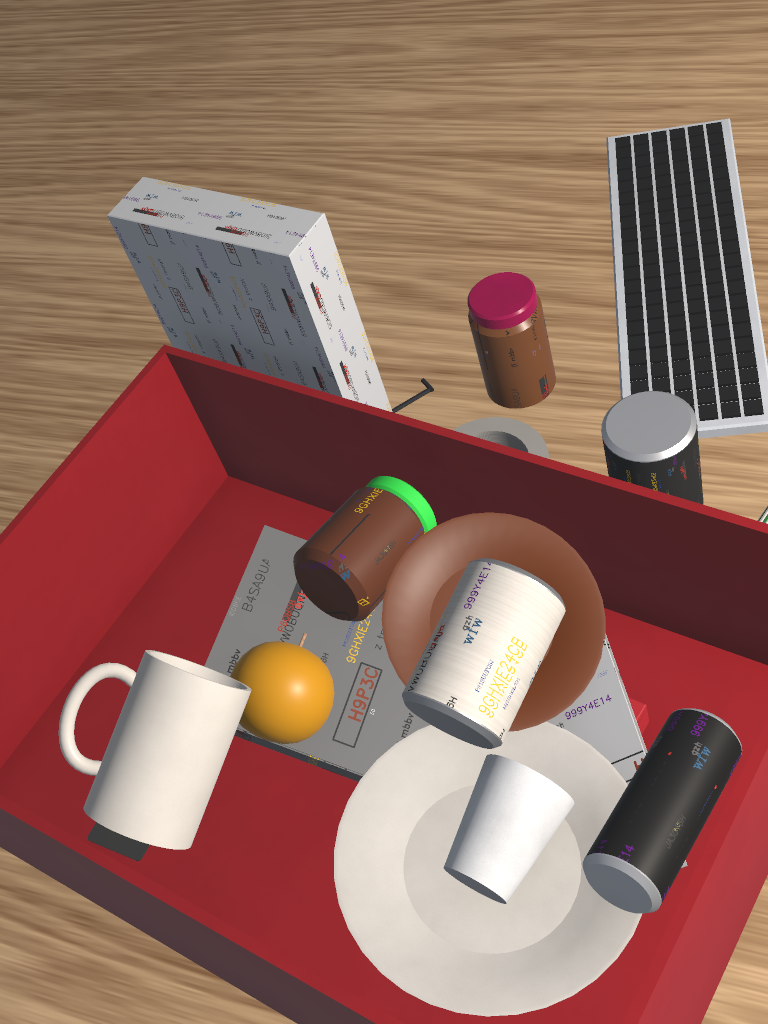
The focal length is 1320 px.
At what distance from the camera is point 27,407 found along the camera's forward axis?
1395 millimetres

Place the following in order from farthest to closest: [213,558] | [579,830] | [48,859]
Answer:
[213,558], [48,859], [579,830]

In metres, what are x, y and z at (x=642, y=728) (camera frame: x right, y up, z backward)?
(0.193, -0.161, -0.984)

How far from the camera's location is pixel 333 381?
42.99 inches

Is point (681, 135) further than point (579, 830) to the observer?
Yes

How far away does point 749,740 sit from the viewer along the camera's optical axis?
96.5 centimetres

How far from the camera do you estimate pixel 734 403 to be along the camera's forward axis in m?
1.147

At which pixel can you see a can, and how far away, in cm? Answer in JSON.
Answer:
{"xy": [662, 811], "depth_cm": 81.8}

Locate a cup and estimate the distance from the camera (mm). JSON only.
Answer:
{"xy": [505, 827], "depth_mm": 842}

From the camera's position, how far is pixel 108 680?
1.139 m

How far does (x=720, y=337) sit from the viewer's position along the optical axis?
1199 millimetres

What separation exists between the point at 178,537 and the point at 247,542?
69 mm

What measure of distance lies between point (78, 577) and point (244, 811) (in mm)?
251

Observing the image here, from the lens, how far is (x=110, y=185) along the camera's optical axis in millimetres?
1618

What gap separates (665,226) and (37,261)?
0.730 meters

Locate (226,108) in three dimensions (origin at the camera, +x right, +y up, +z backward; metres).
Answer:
(-0.199, 0.509, -1.664)

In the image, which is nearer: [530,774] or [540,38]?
[530,774]

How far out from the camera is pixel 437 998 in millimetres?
820

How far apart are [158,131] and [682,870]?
115.8 centimetres
